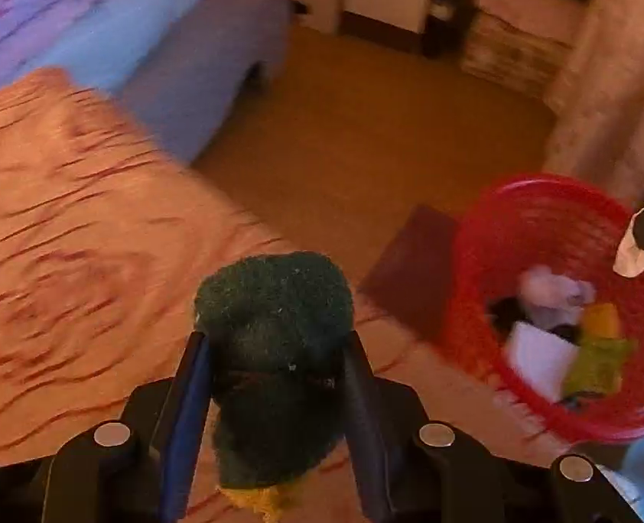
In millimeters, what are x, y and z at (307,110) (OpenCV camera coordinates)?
(-36, -410, 1242)

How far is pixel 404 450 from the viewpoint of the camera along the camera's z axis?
0.08 metres

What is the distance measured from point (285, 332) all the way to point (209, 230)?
0.369 feet

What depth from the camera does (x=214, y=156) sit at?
1088 millimetres

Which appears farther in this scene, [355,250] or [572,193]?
[355,250]

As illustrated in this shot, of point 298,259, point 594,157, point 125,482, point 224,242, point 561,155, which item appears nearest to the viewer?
point 125,482

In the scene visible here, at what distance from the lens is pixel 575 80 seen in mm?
1114

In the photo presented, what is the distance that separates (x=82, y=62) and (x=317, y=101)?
2.337 ft

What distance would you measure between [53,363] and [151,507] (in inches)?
4.90

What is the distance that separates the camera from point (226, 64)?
3.252 ft

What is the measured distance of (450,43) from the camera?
152.1cm

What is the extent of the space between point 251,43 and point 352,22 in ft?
2.00

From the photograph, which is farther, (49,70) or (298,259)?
(49,70)

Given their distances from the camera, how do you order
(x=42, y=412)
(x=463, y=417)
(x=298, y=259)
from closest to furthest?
1. (x=298, y=259)
2. (x=42, y=412)
3. (x=463, y=417)

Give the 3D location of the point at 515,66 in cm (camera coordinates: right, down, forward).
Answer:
(66.0, -63.2, 139.1)

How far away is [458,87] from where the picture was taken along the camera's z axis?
1.42 meters

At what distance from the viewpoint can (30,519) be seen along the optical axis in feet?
0.19

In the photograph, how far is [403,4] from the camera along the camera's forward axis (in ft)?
4.48

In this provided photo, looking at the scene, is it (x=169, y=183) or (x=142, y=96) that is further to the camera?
(x=142, y=96)

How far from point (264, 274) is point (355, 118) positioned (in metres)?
1.20

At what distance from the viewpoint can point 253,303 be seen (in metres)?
0.11

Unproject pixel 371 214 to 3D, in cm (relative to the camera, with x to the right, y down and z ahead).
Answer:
(11.0, -10.4, 104.6)

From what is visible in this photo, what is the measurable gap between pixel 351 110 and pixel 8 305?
3.938 feet
